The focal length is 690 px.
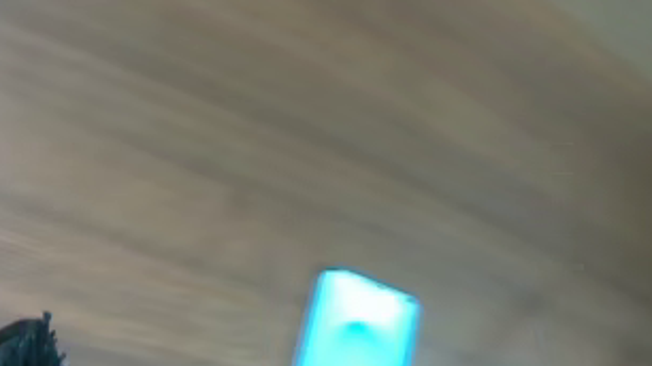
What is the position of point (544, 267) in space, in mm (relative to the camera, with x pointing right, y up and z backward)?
(174, -66, -541)

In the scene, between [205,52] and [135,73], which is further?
[205,52]

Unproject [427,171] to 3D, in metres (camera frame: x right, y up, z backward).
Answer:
(0.074, 0.009, -0.494)

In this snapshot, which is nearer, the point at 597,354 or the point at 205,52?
the point at 205,52

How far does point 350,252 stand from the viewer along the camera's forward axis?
1.460 feet

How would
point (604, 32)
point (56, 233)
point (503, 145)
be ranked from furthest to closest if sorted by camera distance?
point (604, 32) > point (503, 145) > point (56, 233)

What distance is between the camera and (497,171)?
21.06 inches

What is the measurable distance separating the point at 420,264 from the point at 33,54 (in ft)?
0.886

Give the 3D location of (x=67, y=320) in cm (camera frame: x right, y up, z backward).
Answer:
(-12.2, -6.5, -35.0)

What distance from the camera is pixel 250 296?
15.89 inches

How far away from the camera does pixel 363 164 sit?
0.465 m

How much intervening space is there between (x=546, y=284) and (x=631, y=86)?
25.7 centimetres

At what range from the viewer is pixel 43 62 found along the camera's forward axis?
0.368m

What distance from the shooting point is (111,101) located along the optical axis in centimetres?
38.3

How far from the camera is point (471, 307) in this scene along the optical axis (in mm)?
490

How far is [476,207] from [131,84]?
0.861ft

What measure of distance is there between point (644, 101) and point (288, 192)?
43.6 cm

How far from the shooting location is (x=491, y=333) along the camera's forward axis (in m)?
0.495

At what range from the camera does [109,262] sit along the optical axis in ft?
1.202

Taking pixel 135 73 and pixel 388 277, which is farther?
pixel 388 277

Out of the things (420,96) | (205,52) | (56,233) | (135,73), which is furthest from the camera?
(420,96)

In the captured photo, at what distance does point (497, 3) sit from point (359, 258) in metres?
0.274

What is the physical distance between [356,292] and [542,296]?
0.587ft
